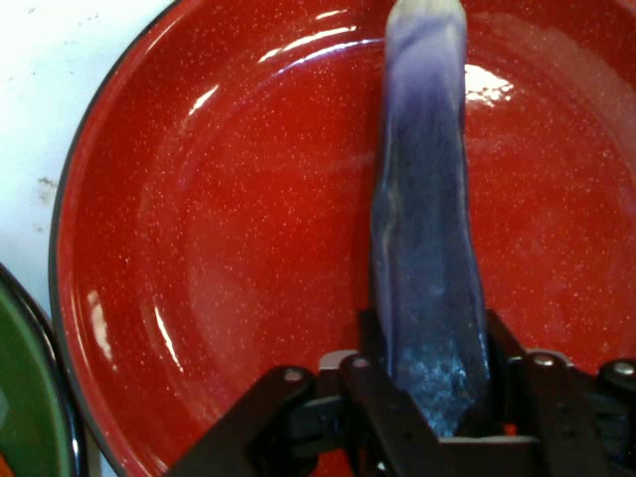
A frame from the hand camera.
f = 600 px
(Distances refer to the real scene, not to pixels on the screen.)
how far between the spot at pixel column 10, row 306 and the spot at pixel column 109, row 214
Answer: Best guess: 4 cm.
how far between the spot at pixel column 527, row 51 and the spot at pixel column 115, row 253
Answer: Best guess: 18 cm.
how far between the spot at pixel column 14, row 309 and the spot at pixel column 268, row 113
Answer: Best guess: 12 cm.
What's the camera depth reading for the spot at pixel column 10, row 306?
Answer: Approximately 20 cm.
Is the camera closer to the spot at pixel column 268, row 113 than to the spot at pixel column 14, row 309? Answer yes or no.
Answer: no
